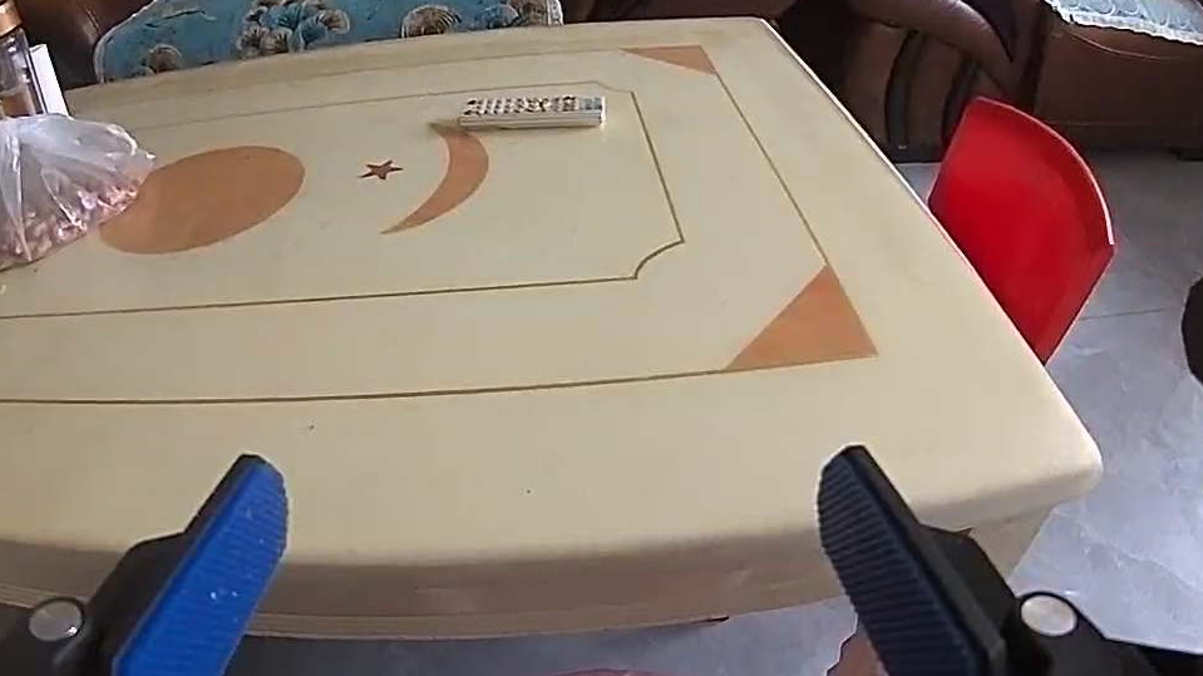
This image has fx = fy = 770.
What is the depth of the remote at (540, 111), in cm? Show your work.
Actual size ≈ 14.2 cm
Edge pixels: (458, 114), (604, 109)
Apparent size = √((604 - 458)² + (114 - 109)²) = 146 px
Distance = focal length × actual size / apparent size = 770 × 14.2 / 146 = 74.9 cm
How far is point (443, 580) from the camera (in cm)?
36.2
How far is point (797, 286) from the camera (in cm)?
51.8
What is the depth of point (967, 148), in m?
0.750
